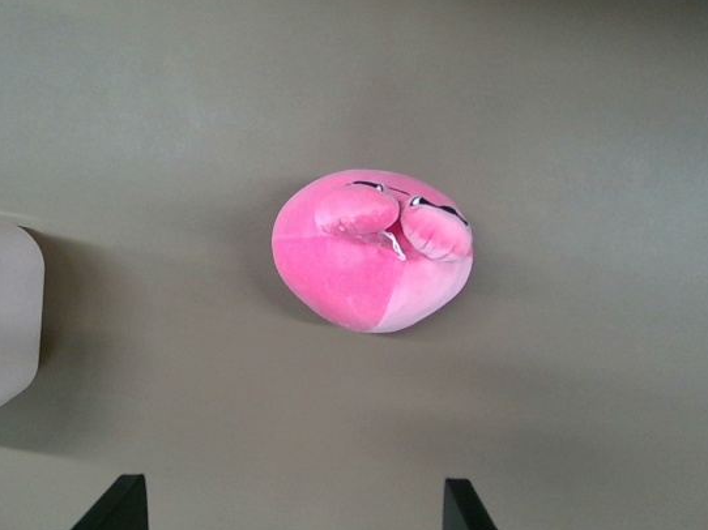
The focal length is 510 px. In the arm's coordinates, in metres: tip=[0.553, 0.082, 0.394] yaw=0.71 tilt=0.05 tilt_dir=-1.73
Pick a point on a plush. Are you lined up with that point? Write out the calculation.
Plush: at (372, 247)
Where the gripper would land: (333, 310)
Offset right in the picture: about 0.035 m
Offset up in the picture: about 0.073 m
Picture right, in the arm's axes = (cos(yaw), sin(yaw)) = (cos(0.71), sin(0.71)) = (0.758, 0.652)
Picture up, in the arm's axes = (-sin(yaw), cos(yaw)) = (-0.652, 0.758)
Move = offset right * picture right + offset up * picture up = 0.035 * (0.758, 0.652) + 0.073 * (-0.652, 0.758) = (-0.021, 0.078) m
Target = tip + move = (0.553, 0.082) + (-0.021, 0.078) = (0.532, 0.160) m
Length of the move = sqrt((-0.021)^2 + 0.078^2) = 0.081 m
Lined up (within 0.02 m)? 0.081 >= 0.02, so no
